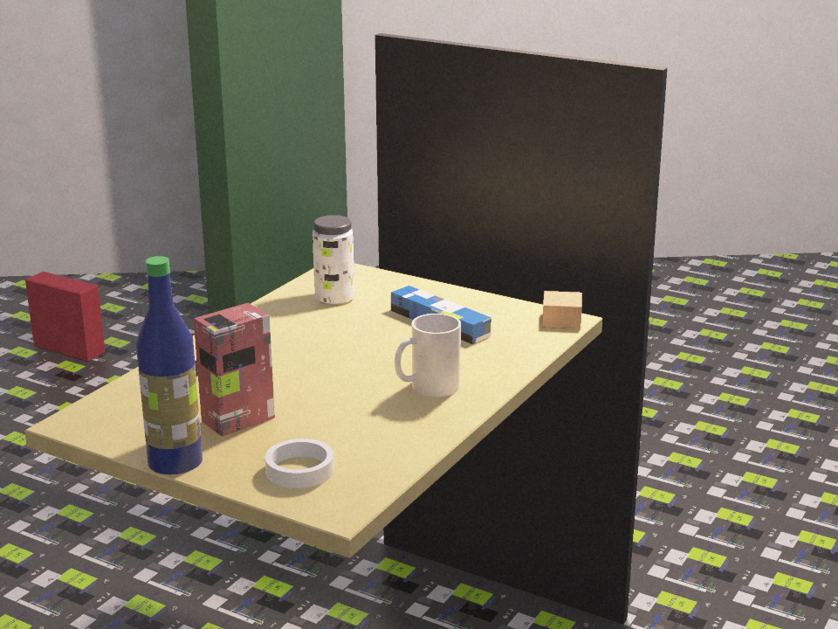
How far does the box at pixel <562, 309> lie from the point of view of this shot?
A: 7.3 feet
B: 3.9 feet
A
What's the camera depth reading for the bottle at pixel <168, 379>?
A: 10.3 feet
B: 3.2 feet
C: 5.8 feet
C
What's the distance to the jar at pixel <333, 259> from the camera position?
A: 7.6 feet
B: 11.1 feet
A
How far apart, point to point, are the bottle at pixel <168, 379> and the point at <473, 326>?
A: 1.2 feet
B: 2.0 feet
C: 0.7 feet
B
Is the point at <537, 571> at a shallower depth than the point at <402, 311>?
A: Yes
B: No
B
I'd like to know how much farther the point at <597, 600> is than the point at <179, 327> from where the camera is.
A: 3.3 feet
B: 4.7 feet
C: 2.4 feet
A
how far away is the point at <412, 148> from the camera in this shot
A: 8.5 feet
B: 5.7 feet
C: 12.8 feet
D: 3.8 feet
A
